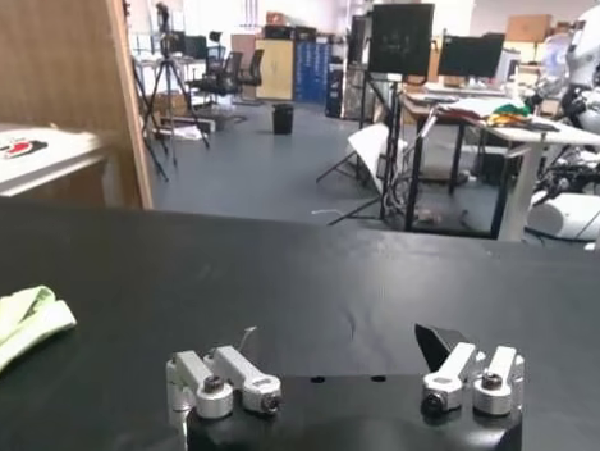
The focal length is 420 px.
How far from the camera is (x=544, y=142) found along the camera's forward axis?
138.8 centimetres

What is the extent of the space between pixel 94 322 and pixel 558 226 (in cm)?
271.9

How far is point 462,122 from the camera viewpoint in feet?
6.077

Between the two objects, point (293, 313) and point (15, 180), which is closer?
point (293, 313)

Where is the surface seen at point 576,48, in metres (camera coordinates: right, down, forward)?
(1.534, -0.983, 2.277)

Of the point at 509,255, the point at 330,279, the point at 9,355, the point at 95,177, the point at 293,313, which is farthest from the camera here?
the point at 95,177

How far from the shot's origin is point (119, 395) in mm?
337

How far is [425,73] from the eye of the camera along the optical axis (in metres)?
2.015

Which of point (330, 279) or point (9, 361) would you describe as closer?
point (9, 361)

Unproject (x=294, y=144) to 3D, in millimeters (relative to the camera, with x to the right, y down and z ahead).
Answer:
(-55, -915, 4796)

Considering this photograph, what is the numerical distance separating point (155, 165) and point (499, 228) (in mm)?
2727

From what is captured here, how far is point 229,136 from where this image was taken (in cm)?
503.6

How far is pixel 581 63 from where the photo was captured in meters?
2.282

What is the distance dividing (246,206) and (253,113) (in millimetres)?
3905

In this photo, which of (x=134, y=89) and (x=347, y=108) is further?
(x=347, y=108)

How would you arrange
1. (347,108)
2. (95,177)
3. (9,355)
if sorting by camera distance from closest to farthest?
1. (9,355)
2. (95,177)
3. (347,108)

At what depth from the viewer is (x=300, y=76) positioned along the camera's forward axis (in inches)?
291.94

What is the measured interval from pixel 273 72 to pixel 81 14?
20.776 ft

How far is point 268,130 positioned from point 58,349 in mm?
5216

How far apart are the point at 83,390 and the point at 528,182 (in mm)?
1627

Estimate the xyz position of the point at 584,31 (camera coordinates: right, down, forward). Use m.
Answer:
(1.537, -1.049, 2.221)

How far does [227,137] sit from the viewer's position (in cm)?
495.7

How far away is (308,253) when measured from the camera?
56.9 centimetres
